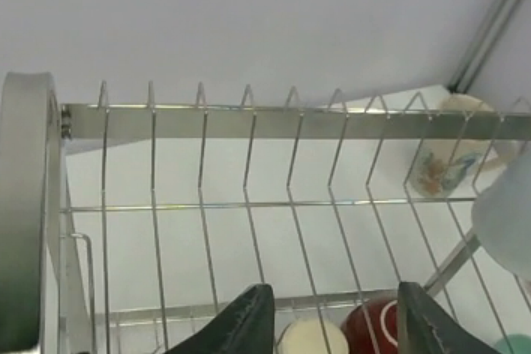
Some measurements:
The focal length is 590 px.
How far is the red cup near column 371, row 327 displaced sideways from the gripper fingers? Around 3.7 centimetres to the right.
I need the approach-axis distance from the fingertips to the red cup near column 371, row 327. Around 21.3 centimetres forward.
